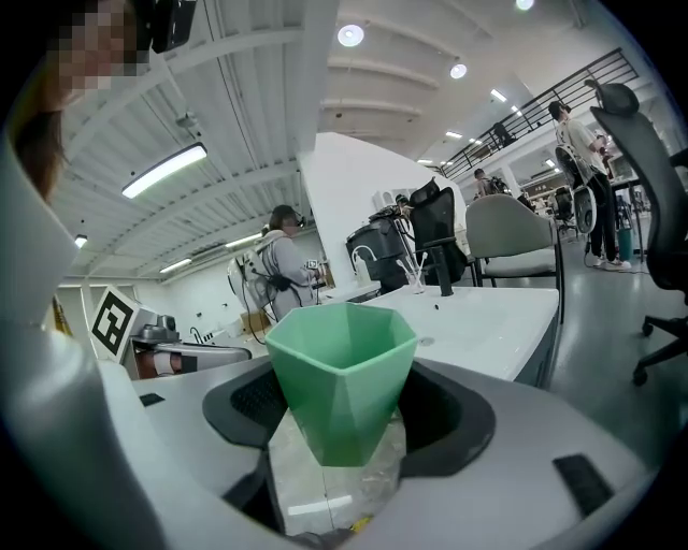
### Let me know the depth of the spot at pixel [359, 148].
Approximately 2.9 metres.

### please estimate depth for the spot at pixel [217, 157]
Approximately 1.3 metres.

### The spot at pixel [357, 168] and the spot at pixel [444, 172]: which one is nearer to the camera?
The spot at pixel [357, 168].

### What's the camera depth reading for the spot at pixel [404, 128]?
Approximately 4.3 metres.

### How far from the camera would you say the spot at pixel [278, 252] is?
Approximately 1.0 metres.

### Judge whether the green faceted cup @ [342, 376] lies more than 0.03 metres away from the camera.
Yes.

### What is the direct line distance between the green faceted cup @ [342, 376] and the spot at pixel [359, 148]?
Approximately 3.9 metres.

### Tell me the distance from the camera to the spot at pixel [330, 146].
Approximately 2.7 metres.

